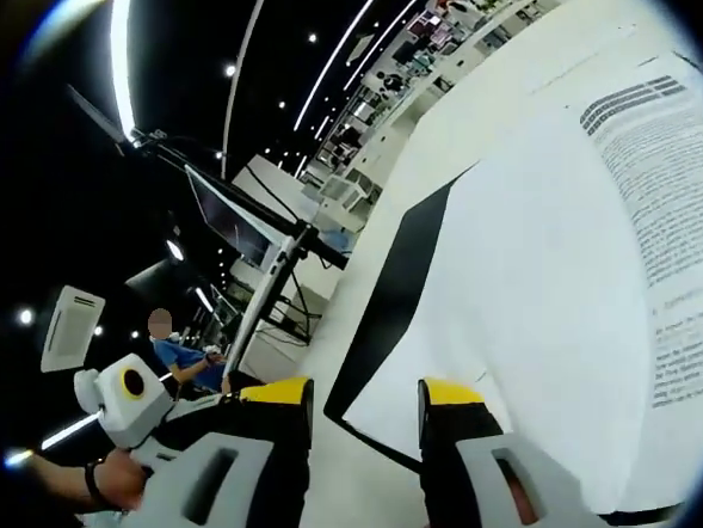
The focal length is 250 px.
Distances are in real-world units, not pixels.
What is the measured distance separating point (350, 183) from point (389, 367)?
9.998 ft

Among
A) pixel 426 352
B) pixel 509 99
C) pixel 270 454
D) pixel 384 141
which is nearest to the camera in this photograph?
pixel 270 454

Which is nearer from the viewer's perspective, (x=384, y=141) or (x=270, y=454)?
(x=270, y=454)

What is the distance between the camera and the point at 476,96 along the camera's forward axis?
1.398 ft

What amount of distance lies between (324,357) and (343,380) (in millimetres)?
100

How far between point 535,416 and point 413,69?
5516mm

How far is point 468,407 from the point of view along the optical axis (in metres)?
0.076

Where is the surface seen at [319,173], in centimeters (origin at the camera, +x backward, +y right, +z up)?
(-522.9, -70.6, 196.1)

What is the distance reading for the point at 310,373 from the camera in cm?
36.3

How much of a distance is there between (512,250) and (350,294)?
29.7 cm

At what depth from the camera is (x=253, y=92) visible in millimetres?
3255

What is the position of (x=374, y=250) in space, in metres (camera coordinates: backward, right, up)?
(-0.436, 0.039, 0.024)

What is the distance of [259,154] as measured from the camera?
4779mm

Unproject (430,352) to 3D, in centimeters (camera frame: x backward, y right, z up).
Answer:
(-17.1, 5.8, -6.5)

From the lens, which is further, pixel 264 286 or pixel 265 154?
pixel 265 154

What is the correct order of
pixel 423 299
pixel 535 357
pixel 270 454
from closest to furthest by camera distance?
1. pixel 270 454
2. pixel 535 357
3. pixel 423 299

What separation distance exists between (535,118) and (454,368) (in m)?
0.280

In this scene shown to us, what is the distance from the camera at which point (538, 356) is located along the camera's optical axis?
92 mm

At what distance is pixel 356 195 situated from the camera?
10.269 feet

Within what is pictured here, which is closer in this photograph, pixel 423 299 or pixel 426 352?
pixel 426 352

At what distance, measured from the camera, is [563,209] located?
0.117 metres

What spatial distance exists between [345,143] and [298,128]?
1.311m

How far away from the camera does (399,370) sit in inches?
7.51
